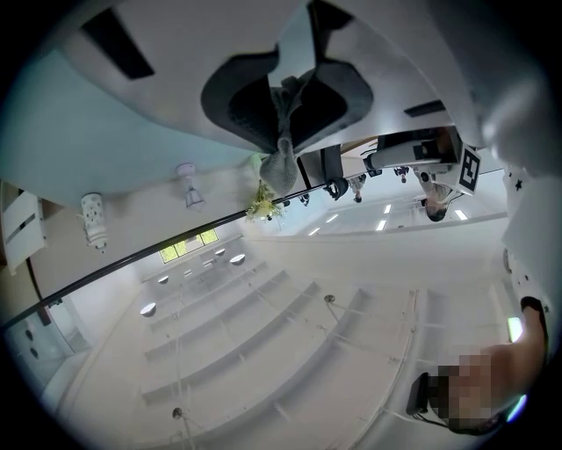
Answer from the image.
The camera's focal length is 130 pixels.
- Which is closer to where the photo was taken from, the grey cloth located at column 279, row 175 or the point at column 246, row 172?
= grey cloth located at column 279, row 175
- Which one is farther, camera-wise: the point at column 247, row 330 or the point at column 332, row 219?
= point at column 332, row 219
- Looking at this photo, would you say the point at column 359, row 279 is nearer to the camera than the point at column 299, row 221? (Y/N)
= Y
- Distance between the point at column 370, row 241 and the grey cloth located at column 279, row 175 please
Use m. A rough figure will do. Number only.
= 2.9
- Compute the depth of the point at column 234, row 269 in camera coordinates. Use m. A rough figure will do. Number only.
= 5.6
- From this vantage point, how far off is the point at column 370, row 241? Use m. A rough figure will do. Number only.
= 2.3
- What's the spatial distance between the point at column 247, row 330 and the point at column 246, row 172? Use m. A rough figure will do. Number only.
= 3.7
